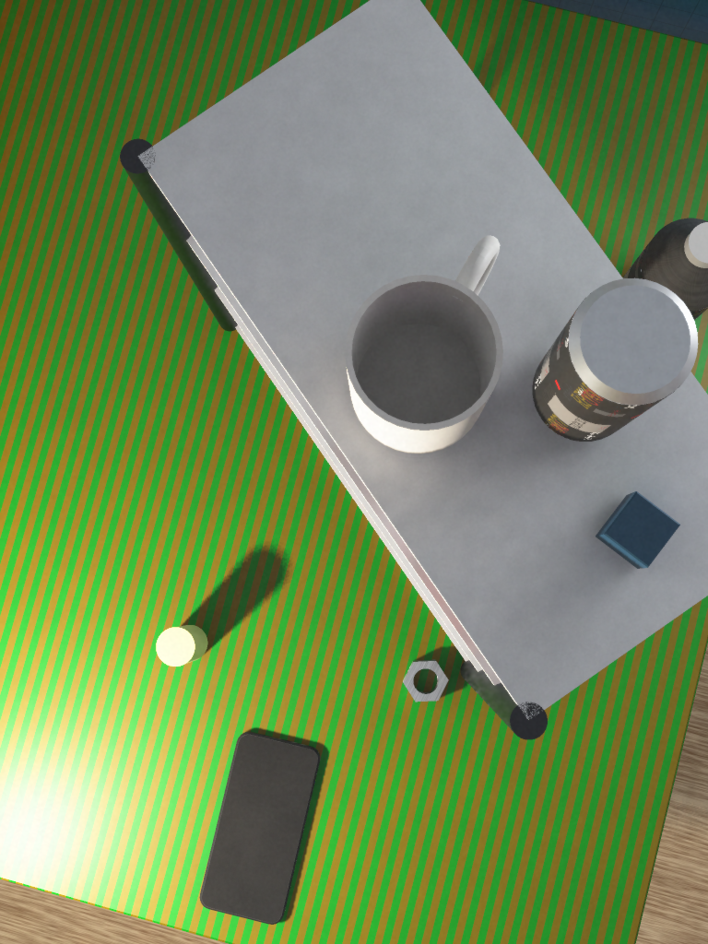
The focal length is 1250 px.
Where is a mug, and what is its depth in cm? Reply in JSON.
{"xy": [425, 356], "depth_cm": 64.1}
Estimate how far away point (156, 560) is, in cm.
104.0
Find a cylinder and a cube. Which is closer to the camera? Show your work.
Cylinder: pixel (182, 644), depth ≈ 96.3 cm
Cube: pixel (637, 530), depth ≈ 60.8 cm
Compare the depths: 60.8 < 96.3
Closer: cube
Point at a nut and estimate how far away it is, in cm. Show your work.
Position in the image: (435, 690)
Endpoints: (403, 680), (447, 680)
Size in pixels = 447 - 403 = 44 px
True size ≈ 3.6 cm
Depth = focal length * true size / size in pixels = 1250 * 3.6 / 44 = 102.3 cm
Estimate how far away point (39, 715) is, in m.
1.030
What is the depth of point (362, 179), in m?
0.655
